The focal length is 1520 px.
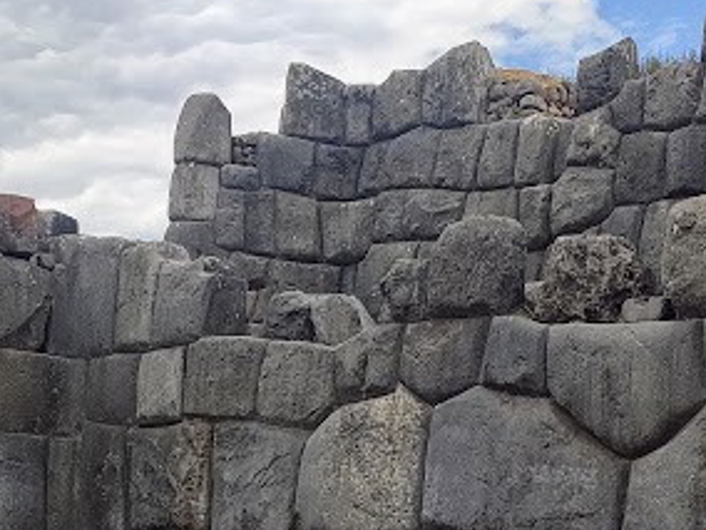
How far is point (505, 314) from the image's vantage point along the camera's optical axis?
9649 millimetres

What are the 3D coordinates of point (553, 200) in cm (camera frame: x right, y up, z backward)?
(238, 77, -1790)

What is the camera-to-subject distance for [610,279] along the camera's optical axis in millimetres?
9144

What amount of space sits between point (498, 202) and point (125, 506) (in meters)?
7.56

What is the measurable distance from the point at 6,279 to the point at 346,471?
4.40 meters

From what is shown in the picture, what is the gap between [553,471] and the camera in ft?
29.3

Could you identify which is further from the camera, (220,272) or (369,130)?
(369,130)

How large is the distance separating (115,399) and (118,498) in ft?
2.77

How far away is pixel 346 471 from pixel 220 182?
10.3 metres

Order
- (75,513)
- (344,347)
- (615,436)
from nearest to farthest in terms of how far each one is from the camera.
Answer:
(615,436)
(344,347)
(75,513)

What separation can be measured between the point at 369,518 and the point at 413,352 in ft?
3.74

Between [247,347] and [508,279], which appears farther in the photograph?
[247,347]

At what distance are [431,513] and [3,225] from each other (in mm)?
5481

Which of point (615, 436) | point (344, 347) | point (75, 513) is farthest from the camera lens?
point (75, 513)

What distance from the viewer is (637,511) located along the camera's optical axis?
8432 millimetres

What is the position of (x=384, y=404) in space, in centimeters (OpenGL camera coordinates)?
(21, -94, -1021)

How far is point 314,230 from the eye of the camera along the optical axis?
20.1 m

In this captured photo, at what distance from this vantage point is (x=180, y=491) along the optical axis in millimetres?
11732

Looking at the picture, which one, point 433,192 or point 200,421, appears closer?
point 200,421

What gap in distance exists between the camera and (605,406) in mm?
8763

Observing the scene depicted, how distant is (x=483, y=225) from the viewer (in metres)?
9.90

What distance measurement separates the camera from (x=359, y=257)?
19838mm

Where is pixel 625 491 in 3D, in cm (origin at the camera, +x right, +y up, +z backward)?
(156, -130, -858)
